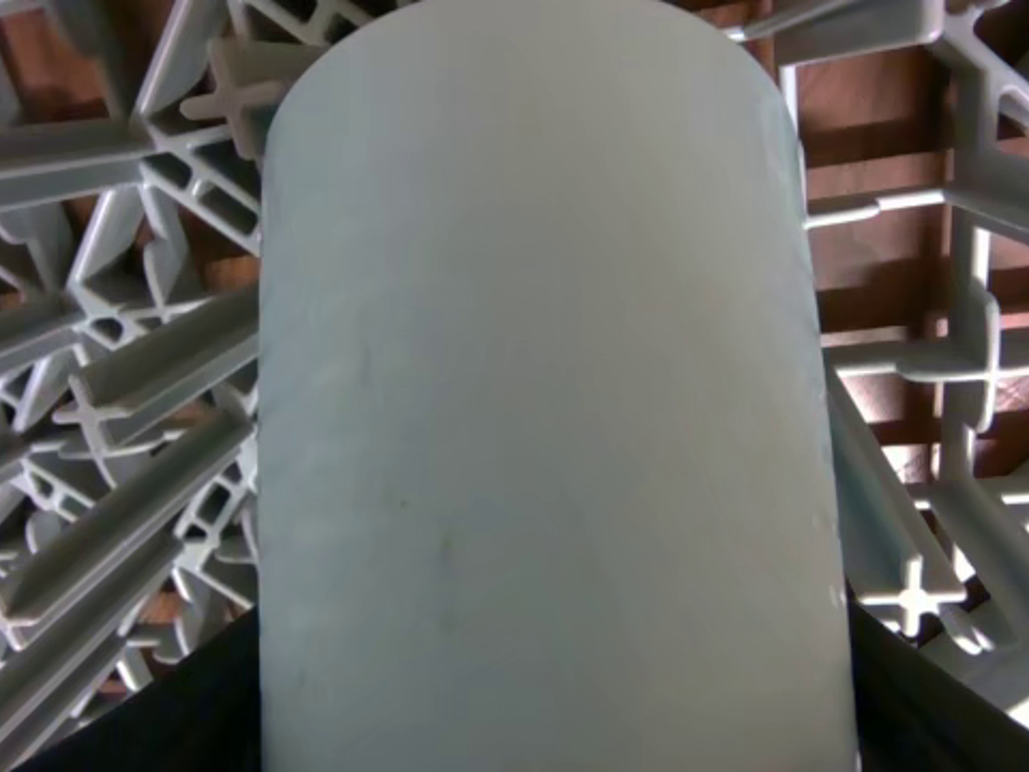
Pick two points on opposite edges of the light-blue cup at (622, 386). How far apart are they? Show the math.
Real size ≈ 6.7 cm
Opposite edges: (260, 386), (824, 386)
Size in pixels = 824 - 260 = 564 px
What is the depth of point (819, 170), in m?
0.156
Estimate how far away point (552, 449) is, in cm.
6.6
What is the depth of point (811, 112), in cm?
15.3
